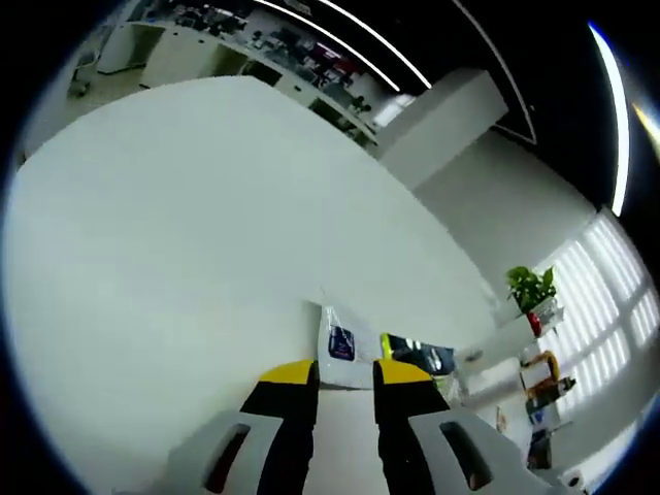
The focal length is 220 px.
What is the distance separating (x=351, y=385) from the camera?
128 millimetres

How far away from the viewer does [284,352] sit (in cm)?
11.3

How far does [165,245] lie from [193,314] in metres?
0.044

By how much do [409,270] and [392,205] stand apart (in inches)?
9.04

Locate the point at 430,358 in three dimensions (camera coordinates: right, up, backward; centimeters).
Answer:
(9.7, -10.5, -20.7)

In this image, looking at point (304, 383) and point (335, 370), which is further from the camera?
point (335, 370)

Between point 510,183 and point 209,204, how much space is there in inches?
133.36

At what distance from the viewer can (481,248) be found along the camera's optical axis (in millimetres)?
2357

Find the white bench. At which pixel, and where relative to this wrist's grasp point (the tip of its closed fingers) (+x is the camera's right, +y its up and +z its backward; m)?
[186, 237], offset (-0.090, 0.065, 0.017)

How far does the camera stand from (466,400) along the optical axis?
214mm

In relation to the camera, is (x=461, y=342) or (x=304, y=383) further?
(x=461, y=342)

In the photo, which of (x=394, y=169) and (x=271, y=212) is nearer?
(x=271, y=212)

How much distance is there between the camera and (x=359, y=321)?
6.75 inches

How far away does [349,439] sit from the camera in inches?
3.92

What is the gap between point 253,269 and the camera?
0.132 meters

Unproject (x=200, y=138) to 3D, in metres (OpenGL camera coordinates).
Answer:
(-0.142, 0.124, -0.162)

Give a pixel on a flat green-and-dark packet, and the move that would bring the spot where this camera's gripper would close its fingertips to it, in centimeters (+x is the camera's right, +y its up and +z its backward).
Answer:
[413,356], offset (7.2, -4.1, -6.4)

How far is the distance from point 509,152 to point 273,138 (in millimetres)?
3720

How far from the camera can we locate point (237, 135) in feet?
0.696

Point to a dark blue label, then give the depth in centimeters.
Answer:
(339, 344), 14.1 centimeters
